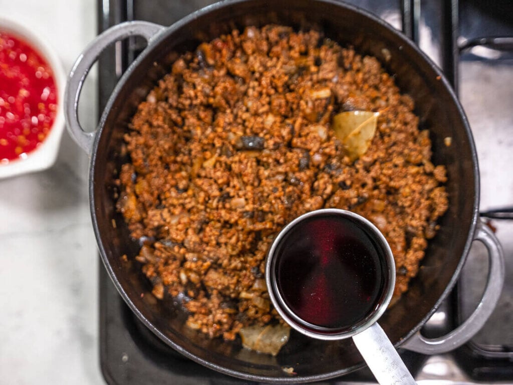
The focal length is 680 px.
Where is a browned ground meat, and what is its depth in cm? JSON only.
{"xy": [266, 167], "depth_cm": 49.8}
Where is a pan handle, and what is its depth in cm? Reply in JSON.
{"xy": [85, 68], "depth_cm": 45.1}
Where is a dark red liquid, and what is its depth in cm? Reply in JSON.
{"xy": [329, 272], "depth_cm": 46.6}
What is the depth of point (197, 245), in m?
0.49
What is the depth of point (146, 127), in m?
0.50
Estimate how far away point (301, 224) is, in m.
0.47
